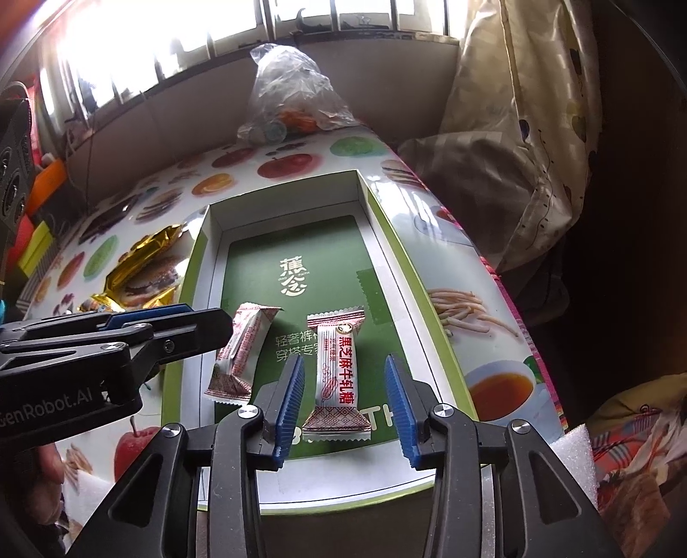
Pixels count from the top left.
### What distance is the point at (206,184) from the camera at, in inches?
Approx. 13.9 inches.

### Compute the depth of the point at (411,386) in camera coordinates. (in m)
Approx. 0.092 metres.

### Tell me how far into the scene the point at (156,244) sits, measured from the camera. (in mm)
Approx. 234 millimetres.

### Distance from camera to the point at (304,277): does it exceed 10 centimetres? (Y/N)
Y.

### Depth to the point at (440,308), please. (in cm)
Approx. 16.5 centimetres.

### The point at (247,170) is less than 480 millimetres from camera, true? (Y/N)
Y.

